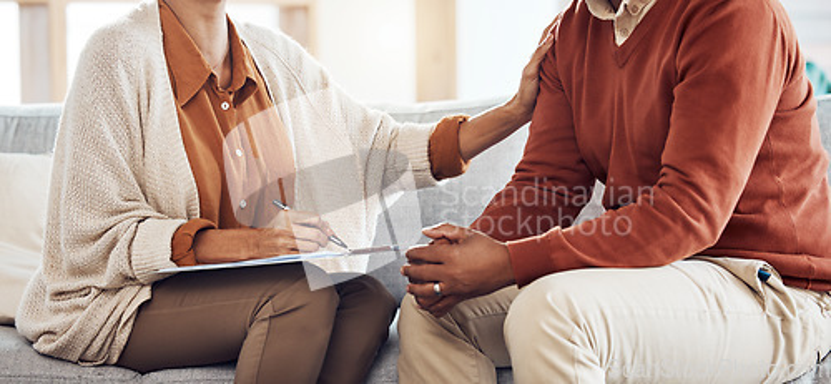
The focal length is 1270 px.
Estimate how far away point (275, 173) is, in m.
1.95
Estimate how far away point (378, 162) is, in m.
2.05
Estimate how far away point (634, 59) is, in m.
1.69
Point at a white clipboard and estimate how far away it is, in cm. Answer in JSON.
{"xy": [285, 260], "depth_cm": 165.5}
